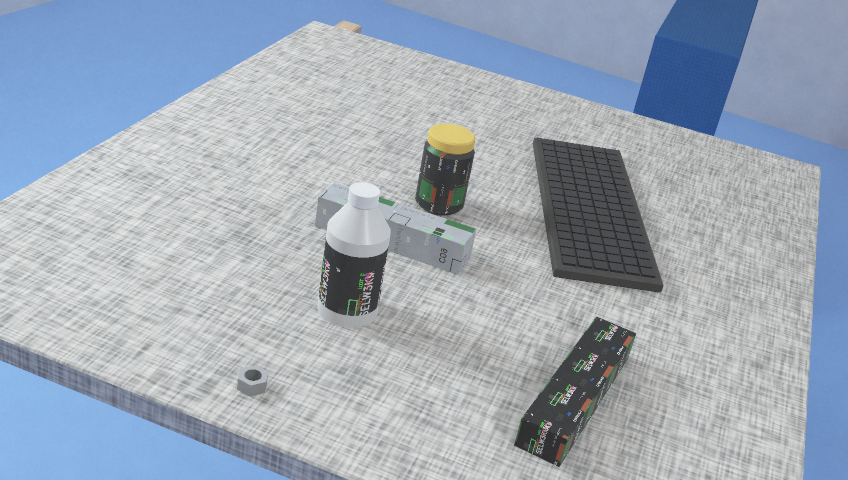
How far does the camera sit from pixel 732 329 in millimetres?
1131

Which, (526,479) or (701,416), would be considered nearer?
(526,479)

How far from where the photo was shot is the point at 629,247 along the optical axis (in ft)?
4.003

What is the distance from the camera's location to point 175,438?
2020 mm

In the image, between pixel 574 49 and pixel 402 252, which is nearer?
pixel 402 252

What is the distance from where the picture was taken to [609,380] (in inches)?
38.52

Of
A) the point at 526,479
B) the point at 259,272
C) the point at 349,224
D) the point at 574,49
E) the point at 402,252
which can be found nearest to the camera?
the point at 526,479

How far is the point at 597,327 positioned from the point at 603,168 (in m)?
0.424

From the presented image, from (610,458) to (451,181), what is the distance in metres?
0.431

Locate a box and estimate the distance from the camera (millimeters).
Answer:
[574, 392], 932 millimeters

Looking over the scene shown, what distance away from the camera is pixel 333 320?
3.344 feet

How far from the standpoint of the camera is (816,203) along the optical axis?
4.770 ft

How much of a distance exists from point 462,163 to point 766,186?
53.4cm

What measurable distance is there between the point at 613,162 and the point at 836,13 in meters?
2.753

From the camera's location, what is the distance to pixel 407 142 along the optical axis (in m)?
1.412

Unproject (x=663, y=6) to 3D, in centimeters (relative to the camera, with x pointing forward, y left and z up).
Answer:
(402.3, -96.9, 94.4)

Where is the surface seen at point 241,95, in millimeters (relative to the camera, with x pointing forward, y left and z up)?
(1458, 268, 212)

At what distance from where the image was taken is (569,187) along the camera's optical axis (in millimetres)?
1333
